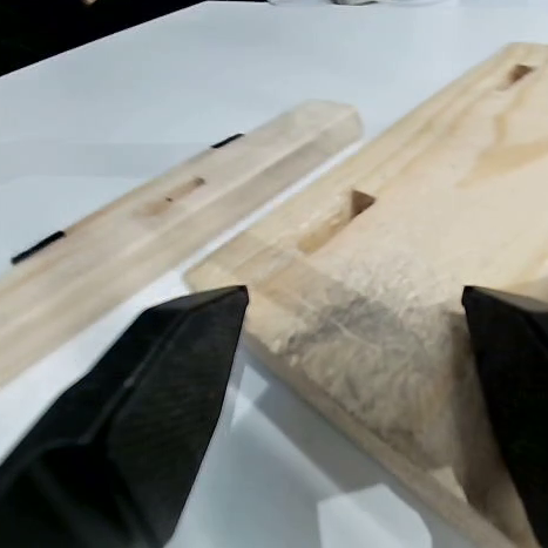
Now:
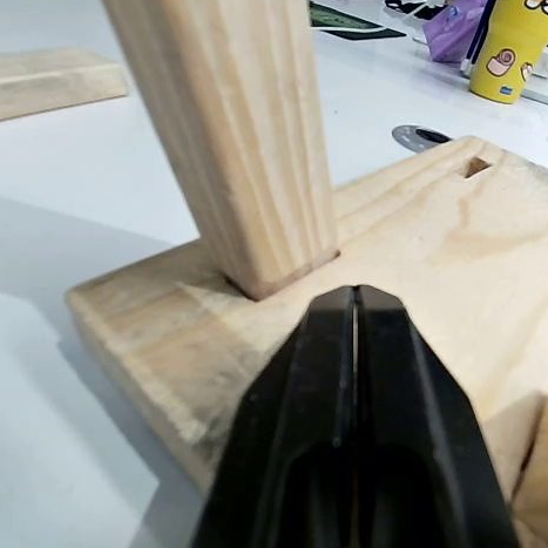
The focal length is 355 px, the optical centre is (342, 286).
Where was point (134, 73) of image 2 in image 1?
moved
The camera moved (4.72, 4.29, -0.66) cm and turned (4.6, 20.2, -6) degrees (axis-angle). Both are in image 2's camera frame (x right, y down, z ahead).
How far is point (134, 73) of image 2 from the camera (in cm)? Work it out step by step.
In image 1: it moved, so can't triangulate
Depth by eye: about 7.6 cm
